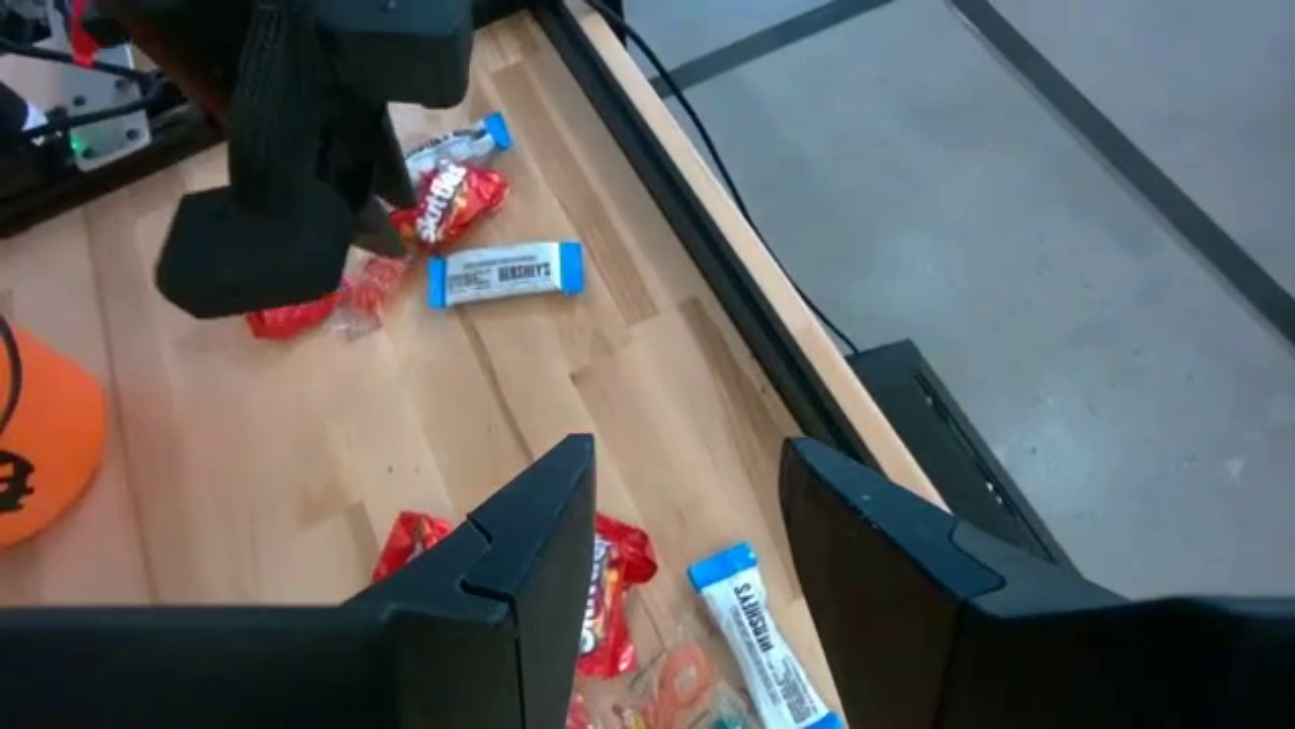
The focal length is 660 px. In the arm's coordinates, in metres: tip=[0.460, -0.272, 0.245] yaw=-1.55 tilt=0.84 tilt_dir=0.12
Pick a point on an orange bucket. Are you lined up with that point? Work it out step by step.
Orange bucket: pixel (51, 395)
Going straight down, the gripper lands at: (718, 617)
Offset right in the picture: about -0.336 m
Offset up in the picture: about 0.102 m
Picture right, in the arm's axes = (cos(yaw), sin(yaw)) = (cos(-1.55), sin(-1.55)) = (0.021, -1.000)
Picture up, in the arm's axes = (-sin(yaw), cos(yaw)) = (1.000, 0.021)
Move = offset right * picture right + offset up * picture up = -0.336 * (0.021, -1.000) + 0.102 * (1.000, 0.021) = (0.095, 0.338) m
New position = tip + move = (0.460, -0.272) + (0.095, 0.338) = (0.555, 0.066) m
Length of the move = sqrt(0.095^2 + 0.338^2) = 0.351 m
Lined up (within 0.02 m)? 0.351 >= 0.02, so no
